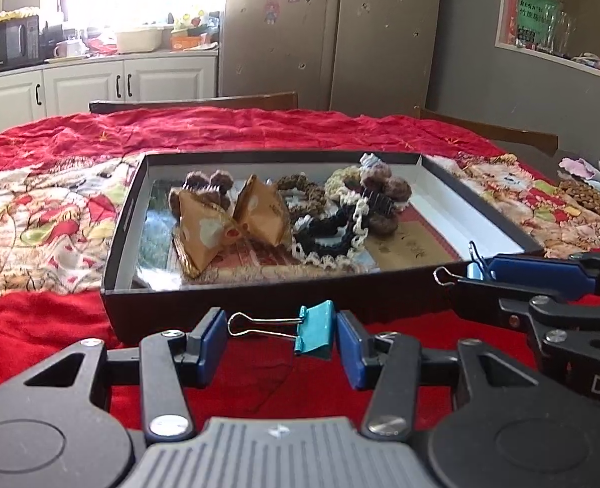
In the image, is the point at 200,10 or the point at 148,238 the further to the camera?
the point at 200,10

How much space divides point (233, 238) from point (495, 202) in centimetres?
32.8

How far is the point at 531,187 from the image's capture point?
485 millimetres

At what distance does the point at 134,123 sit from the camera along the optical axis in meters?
0.55

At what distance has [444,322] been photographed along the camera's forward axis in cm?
24.0

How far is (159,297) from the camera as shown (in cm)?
18.4

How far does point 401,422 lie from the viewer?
63 mm

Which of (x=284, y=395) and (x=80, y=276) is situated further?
(x=80, y=276)

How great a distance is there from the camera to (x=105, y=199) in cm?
33.6

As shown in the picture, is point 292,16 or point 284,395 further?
point 292,16

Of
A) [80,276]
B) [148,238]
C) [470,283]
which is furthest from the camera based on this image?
[148,238]

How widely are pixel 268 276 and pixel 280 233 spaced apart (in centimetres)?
3.4

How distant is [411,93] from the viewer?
4.935ft

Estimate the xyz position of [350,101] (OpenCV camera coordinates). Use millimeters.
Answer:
(215, -588, 1467)

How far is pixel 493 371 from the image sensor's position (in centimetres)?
8.6

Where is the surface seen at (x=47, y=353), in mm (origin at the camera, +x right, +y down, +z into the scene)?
(-149, 68, 179)

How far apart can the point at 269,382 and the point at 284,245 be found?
120mm

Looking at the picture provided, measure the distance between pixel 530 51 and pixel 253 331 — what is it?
1334mm

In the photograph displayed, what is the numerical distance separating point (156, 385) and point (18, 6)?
8.153ft

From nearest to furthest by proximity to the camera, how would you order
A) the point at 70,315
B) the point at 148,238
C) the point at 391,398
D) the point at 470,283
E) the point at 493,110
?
the point at 391,398, the point at 470,283, the point at 70,315, the point at 148,238, the point at 493,110

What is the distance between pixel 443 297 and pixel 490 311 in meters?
0.10

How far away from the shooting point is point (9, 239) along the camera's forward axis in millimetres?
263

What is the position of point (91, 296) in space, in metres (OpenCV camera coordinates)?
(-0.141, 0.037, 0.224)
